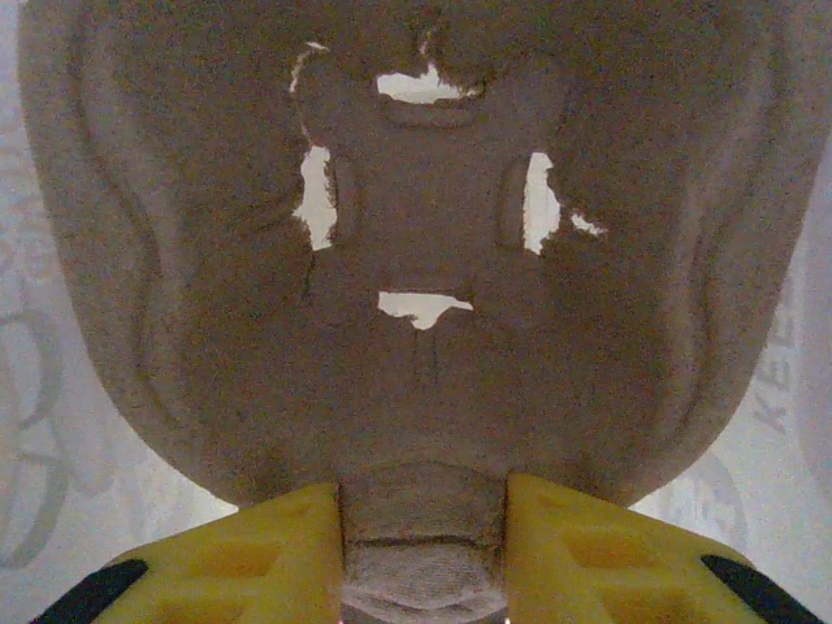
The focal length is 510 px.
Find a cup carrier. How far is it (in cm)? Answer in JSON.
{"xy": [414, 239], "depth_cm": 10.7}
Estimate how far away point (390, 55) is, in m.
0.089
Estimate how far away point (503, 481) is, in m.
0.086
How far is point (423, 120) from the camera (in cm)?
9.9
